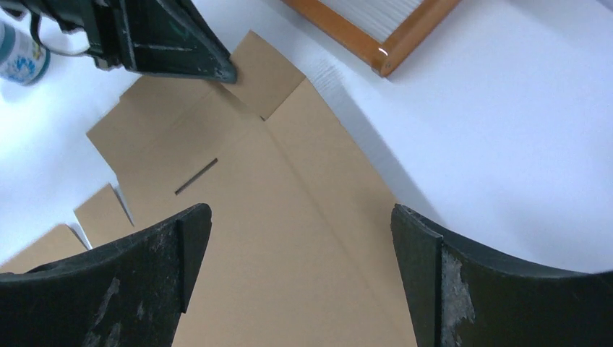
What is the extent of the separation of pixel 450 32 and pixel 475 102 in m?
0.072

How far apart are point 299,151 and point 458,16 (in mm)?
196

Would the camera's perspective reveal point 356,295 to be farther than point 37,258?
No

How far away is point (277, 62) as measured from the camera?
0.270 meters

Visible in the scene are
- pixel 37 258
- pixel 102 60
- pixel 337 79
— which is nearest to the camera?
pixel 102 60

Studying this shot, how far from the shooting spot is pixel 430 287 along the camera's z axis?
0.099 meters

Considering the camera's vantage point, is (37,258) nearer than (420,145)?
No

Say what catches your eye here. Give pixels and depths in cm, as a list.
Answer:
- small teal-and-white container [22, 53]: 38.8 cm

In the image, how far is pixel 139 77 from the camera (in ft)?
1.114

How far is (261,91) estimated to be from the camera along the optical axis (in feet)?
0.921

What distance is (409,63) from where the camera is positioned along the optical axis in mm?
294

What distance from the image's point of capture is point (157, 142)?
335mm

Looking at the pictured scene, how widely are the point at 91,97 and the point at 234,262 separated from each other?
28.1 centimetres

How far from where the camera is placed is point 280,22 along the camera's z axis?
337 millimetres

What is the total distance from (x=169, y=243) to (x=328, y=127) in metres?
0.189

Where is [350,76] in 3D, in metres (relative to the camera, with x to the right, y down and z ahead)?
(0.038, -0.093, 0.305)

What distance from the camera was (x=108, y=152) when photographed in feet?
1.147

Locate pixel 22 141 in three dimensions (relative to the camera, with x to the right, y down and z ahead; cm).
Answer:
(-37.1, -3.9, 39.6)
